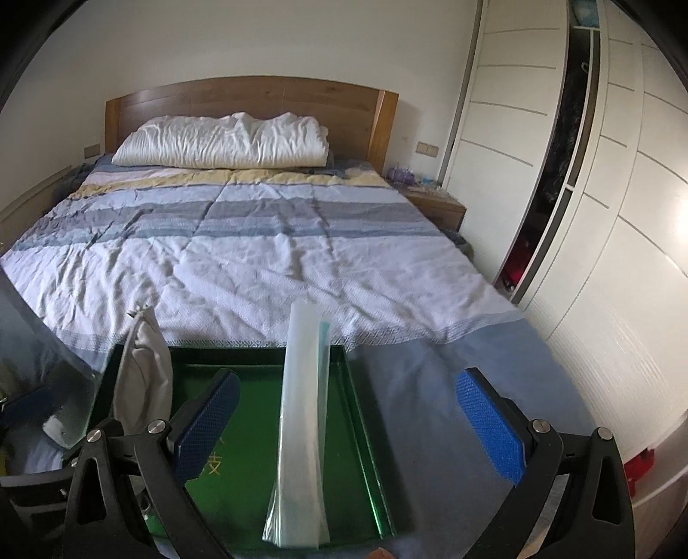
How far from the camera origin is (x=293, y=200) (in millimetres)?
725

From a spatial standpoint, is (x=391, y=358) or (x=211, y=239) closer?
(x=391, y=358)

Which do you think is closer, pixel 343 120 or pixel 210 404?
pixel 210 404

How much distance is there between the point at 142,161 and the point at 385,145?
1246 mm

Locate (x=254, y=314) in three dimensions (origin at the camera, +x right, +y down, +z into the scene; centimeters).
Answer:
(-12.5, 2.4, 34.8)

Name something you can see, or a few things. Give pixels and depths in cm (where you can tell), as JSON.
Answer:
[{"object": "tray", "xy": [361, 433], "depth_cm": 23.4}, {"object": "white pillow", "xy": [224, 144], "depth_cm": 83.7}, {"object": "wooden headboard", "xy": [258, 99], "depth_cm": 104.1}, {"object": "long pale translucent plastic sleeve", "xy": [301, 430]}, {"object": "white wardrobe", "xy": [602, 215]}, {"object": "pouch", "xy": [144, 379], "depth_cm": 20.8}]

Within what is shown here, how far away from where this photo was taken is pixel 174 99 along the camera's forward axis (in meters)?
0.90

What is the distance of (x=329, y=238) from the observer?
560mm

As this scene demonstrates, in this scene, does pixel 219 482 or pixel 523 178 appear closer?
pixel 219 482

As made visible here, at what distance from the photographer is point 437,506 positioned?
0.604 feet

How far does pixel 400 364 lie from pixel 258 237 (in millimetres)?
386

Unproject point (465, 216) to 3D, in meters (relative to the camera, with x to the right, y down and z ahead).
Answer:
(0.725, -0.490, 1.464)

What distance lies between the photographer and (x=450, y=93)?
119.9 centimetres

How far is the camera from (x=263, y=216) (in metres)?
0.62

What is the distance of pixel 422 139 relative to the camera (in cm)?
139.0

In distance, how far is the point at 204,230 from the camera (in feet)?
1.73

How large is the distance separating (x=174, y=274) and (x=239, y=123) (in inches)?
33.18

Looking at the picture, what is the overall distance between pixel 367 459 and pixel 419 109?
5.556 ft
